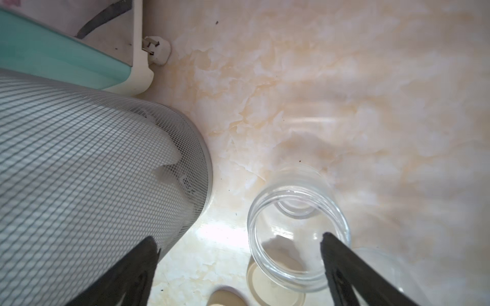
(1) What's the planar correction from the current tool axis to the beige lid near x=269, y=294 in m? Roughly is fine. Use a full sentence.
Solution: To line the gripper up with the beige lid near x=269, y=294, it should move 0.04m right and 0.20m down.
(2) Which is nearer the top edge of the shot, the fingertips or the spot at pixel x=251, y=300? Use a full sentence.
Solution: The fingertips are closer to the top edge than the spot at pixel x=251, y=300.
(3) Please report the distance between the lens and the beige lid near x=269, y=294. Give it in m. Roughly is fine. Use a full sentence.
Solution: The beige lid near x=269, y=294 lies at roughly 0.24m from the camera.
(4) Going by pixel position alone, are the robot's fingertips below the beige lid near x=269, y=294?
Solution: No.
